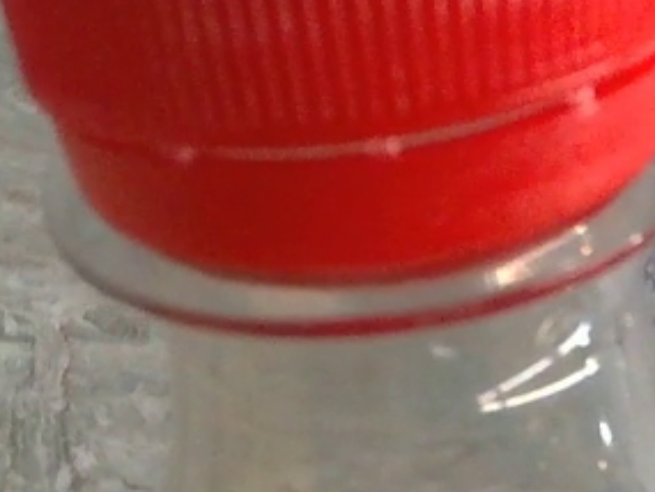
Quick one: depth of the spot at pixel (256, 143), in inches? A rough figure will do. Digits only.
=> 3
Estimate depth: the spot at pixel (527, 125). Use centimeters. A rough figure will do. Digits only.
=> 7
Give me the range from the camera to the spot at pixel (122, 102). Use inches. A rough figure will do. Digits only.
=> 3
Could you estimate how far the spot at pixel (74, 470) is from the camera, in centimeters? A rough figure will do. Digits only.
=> 48
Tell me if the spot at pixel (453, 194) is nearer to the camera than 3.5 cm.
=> No
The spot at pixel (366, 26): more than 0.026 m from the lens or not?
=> Yes
